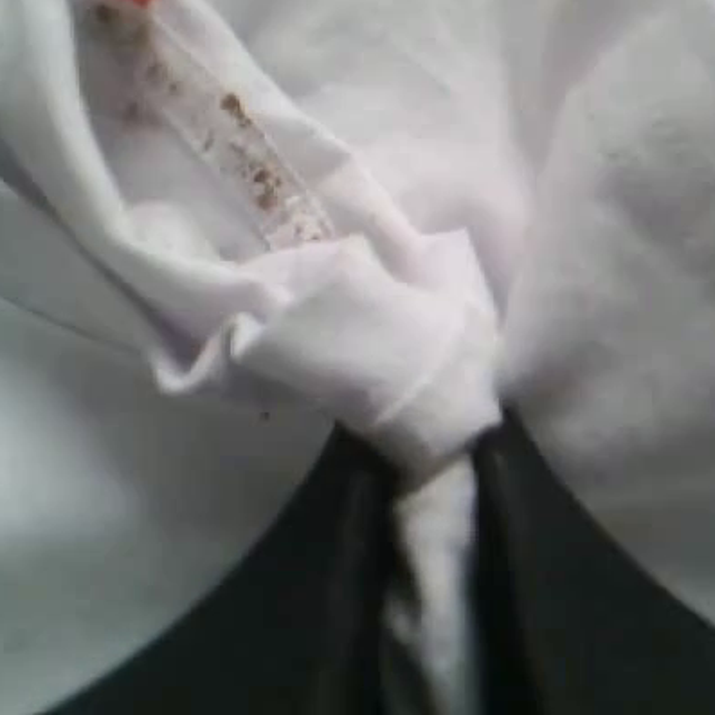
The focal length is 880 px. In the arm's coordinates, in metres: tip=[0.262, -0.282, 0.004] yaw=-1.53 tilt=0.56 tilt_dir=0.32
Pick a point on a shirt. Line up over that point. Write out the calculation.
Shirt: pixel (386, 335)
Going straight down, the gripper lands at: (430, 479)
Offset right in the picture: about -0.003 m
Offset up in the picture: about 0.018 m
Picture right, in the arm's axes = (cos(yaw), sin(yaw)) = (cos(-1.53), sin(-1.53)) = (0.041, -0.999)
Picture up, in the arm's axes = (-sin(yaw), cos(yaw)) = (0.999, 0.041)
Move = offset right * picture right + offset up * picture up = -0.003 * (0.041, -0.999) + 0.018 * (0.999, 0.041) = (0.018, 0.004) m
New position = tip + move = (0.262, -0.282) + (0.018, 0.004) = (0.280, -0.278) m
Distance to move = sqrt(0.018^2 + 0.004^2) = 0.018 m
Lined up before moving (within 0.02 m)? 0.018 < 0.02, so yes
